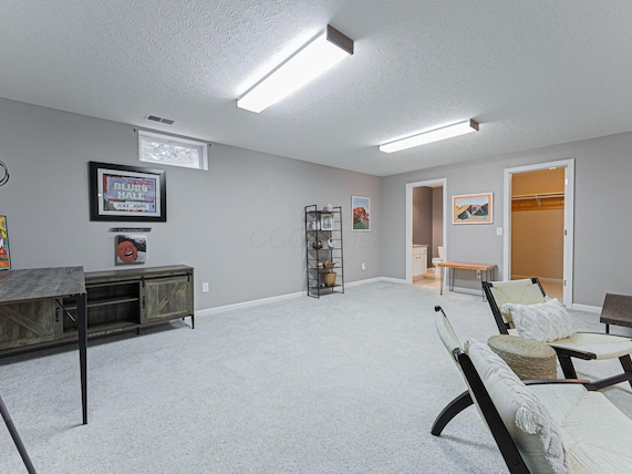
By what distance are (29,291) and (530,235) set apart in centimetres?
844

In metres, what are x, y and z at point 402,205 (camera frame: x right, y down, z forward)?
(1.94, -0.71, 6.56)

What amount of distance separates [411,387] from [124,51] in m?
3.26

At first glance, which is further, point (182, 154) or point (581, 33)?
point (182, 154)

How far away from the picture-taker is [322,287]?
5546 mm

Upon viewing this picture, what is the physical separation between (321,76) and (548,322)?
2643 mm

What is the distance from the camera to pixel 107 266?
11.4 ft

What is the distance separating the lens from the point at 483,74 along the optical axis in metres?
2.46

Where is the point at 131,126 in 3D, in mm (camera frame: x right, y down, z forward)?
(-2240, -1337, 3587)

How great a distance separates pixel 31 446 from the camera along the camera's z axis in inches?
64.3

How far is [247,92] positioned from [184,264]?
7.91ft

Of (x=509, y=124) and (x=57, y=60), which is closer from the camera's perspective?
(x=57, y=60)

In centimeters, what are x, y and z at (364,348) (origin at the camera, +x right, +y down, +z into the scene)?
(49, 112, 295)

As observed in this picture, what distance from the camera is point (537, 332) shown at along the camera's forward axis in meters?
2.17

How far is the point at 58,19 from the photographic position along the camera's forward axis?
184 cm

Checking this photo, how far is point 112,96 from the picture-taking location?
112 inches

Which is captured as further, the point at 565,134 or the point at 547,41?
the point at 565,134

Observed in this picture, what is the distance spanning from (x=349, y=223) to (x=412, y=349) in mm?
3652

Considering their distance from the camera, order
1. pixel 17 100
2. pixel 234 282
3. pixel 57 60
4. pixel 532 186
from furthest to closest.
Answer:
pixel 532 186 > pixel 234 282 > pixel 17 100 > pixel 57 60

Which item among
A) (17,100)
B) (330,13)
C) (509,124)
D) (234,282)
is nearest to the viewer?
(330,13)

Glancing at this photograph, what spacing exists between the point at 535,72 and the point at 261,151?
357 cm

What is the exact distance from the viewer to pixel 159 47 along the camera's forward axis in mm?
2097

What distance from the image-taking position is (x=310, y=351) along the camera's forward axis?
289 centimetres
